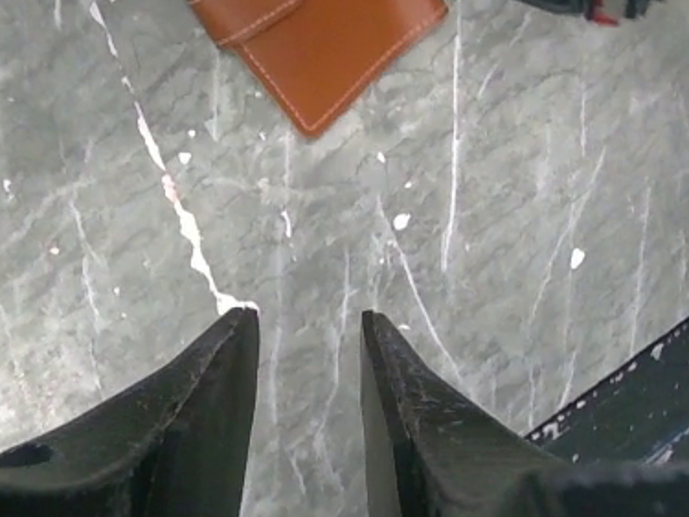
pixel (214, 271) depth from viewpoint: 10.5in
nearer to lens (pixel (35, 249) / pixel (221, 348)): pixel (221, 348)
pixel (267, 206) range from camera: 10.7in
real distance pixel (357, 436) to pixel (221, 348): 7.9in
